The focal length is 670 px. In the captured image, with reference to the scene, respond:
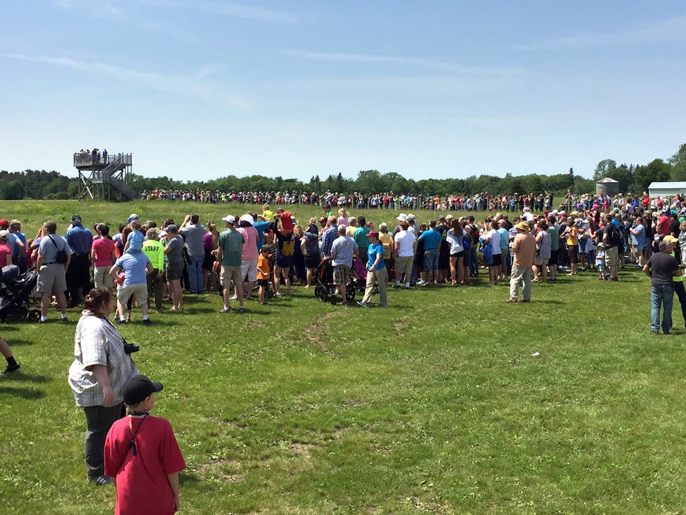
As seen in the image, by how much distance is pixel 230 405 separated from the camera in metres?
8.66

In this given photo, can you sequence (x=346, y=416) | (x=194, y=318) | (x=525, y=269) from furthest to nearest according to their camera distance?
(x=525, y=269), (x=194, y=318), (x=346, y=416)

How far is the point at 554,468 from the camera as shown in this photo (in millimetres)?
6826

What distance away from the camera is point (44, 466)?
6.70 meters

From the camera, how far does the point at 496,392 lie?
30.7 feet

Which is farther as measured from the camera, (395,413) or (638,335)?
(638,335)

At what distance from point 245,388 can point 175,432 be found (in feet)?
6.09

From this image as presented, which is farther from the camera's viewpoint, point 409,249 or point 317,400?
point 409,249

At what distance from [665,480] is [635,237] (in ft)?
57.8

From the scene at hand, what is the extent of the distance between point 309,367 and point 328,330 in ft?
8.00

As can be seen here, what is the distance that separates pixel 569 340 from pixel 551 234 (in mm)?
8206

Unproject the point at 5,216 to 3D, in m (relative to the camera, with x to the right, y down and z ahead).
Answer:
(-20.52, -2.50, 40.98)

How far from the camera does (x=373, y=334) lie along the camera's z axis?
1292 cm

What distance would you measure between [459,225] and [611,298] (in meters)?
4.50

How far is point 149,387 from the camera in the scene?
4409 millimetres

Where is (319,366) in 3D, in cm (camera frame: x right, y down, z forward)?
(-37, 174, 1070)

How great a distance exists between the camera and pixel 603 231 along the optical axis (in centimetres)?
2055

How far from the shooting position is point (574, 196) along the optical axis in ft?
182

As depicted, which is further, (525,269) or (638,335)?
(525,269)

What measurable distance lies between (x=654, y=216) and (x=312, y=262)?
54.4 ft

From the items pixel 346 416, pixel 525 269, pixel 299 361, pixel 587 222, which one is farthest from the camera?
pixel 587 222

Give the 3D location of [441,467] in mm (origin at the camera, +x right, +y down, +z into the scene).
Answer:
(1013, 2159, 6894)

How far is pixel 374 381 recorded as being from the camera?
32.6 ft
